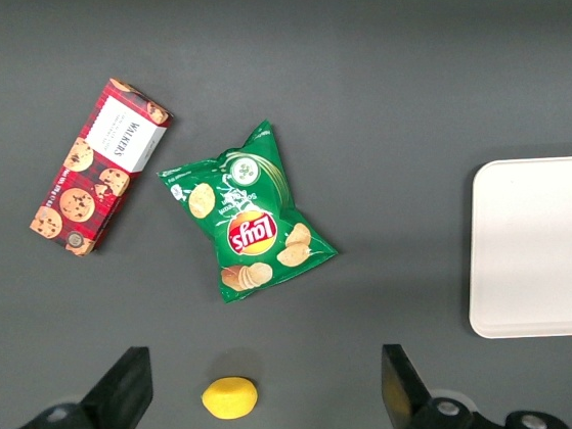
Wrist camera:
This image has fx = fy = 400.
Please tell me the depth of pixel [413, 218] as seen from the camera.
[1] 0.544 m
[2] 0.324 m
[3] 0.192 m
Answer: 1
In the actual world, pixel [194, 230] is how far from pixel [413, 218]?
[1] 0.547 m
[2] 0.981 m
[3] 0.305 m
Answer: 3
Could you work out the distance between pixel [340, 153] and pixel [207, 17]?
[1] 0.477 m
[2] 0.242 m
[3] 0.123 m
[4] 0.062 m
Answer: 2
